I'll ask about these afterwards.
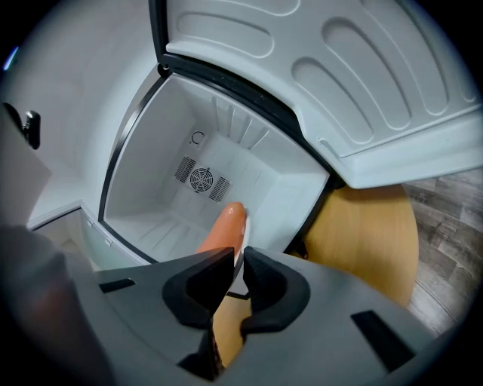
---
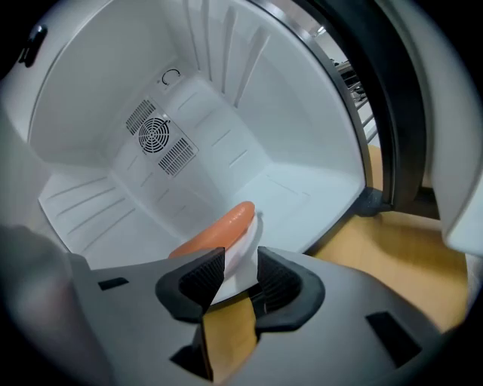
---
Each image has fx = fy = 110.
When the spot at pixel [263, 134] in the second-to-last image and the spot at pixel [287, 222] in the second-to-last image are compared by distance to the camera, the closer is the spot at pixel [263, 134] in the second-to-last image.
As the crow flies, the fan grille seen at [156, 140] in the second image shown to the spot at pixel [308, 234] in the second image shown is 33.2cm.
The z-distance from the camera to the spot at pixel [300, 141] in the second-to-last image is 19.1cm.
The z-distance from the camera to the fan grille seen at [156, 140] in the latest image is 21.5cm.
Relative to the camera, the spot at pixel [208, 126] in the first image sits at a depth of 35.3cm.
